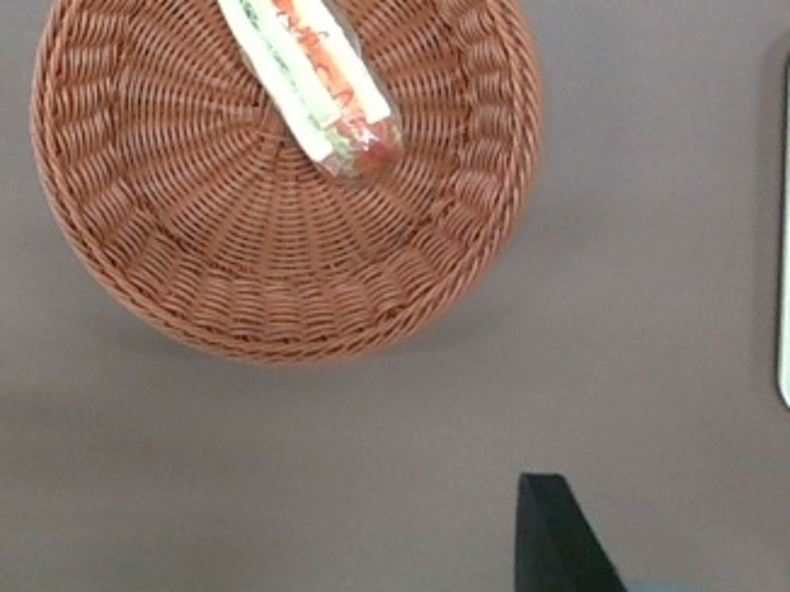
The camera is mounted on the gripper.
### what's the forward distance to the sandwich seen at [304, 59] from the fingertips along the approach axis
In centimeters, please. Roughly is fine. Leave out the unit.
34

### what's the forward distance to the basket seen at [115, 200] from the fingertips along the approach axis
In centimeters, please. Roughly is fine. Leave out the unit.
42

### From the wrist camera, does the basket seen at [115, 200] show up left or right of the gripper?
left

